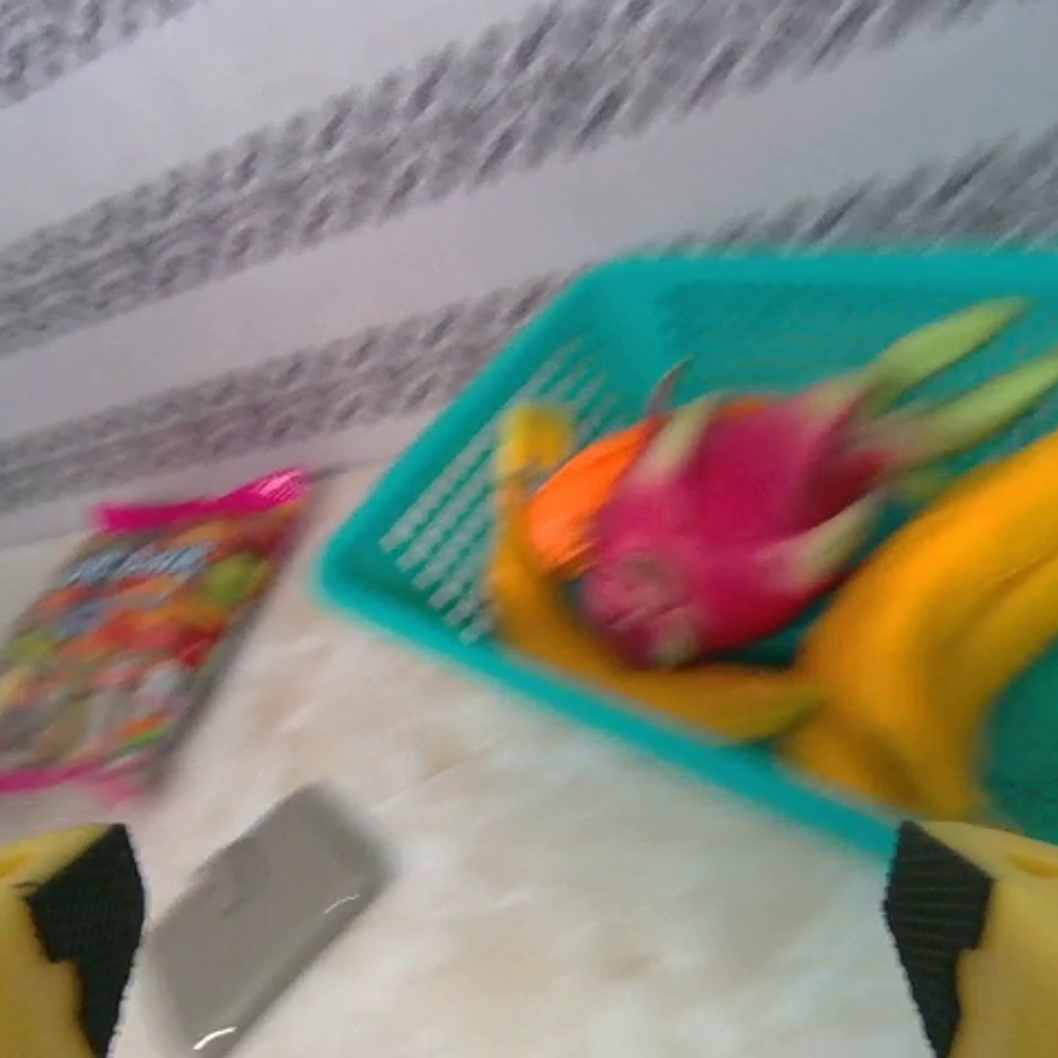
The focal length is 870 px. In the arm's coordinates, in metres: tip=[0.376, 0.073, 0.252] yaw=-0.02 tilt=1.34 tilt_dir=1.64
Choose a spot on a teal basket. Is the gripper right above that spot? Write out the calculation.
Teal basket: pixel (448, 596)
Where the gripper would land: below the image
Error right in the image ≈ -0.114 m
Error up in the image ≈ 0.272 m
Image right, in the arm's axes = (cos(yaw), sin(yaw)) = (cos(-0.02), sin(-0.02)) = (1.000, -0.020)
Image up, in the arm's axes = (-sin(yaw), cos(yaw)) = (0.020, 1.000)
Move = error right × image right + error up × image up = -0.114 × (1.000, -0.020) + 0.272 × (0.020, 1.000) = (-0.109, 0.274) m
New position = tip + move = (0.376, 0.073) + (-0.109, 0.274) = (0.267, 0.347) m
Length of the move = √((-0.109)² + 0.274²) = 0.295 m
Lined up (within 0.02 m)? 0.295 ≥ 0.02, so no
